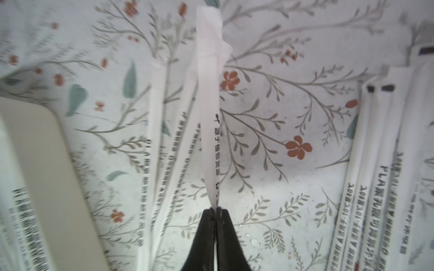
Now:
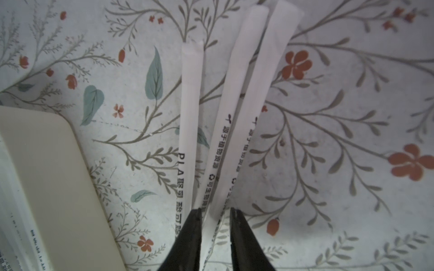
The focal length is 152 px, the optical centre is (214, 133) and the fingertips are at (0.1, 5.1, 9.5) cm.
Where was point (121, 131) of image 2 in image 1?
[100, 122]
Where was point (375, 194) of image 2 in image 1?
[279, 169]
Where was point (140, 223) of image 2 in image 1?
[113, 198]
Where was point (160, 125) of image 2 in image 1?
[133, 118]
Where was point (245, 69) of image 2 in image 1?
[195, 80]
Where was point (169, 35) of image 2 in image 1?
[143, 51]
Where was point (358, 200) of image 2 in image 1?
[269, 173]
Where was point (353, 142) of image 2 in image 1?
[265, 134]
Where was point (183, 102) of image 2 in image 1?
[151, 102]
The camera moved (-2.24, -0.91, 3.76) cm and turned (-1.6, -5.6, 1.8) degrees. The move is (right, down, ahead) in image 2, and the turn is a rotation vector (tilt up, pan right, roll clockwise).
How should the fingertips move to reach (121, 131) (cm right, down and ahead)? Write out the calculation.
In image 1: (100, 122)
Lens distortion: small
Without the rotation = (100, 122) rotated by (1.6, 5.6, -1.8) degrees = (121, 122)
Disparity in y = 122 - 131 = -9 px, too small to triangulate
Depth ≈ 11.8 cm
Right of the camera = (x - centre x) × depth / focal length = (121 - 214) × 11.8 / 152 = -7.2 cm
Down from the camera = (y - centre y) × depth / focal length = (131 - 133) × 11.8 / 152 = -0.2 cm
From the fingertips = (right, down, depth) - fingertips = (-7.2, -0.2, 11.8) - (0.1, 5.1, 9.5) = (-7.3, -5.3, 2.3) cm
Between the fingers? no
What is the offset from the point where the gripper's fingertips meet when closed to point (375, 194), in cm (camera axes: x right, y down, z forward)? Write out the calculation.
In image 1: (279, 169)
Lens distortion: small
Without the rotation = (279, 169) rotated by (1.6, 5.6, -1.8) degrees = (298, 164)
Disparity in x = 298 - 375 = -77 px
Pixels from centre = 298 - 214 = 84 px
Depth = (focal length × move right - pixels from centre × move ahead) / disparity = (152 × (-2.24) - 84 × 3.76) / (-77) = (-340.48 - 315.84) / (-77) = -656.32 / (-77) = 8.5 cm
Right of the camera ≈ 9.0 cm
Down from the camera ≈ 3.2 cm
From the fingertips = (right, down, depth) - fingertips = (9.0, 3.2, 8.5) - (0.1, 5.1, 9.5) = (8.9, -1.9, -1.0) cm
Between the fingers? no
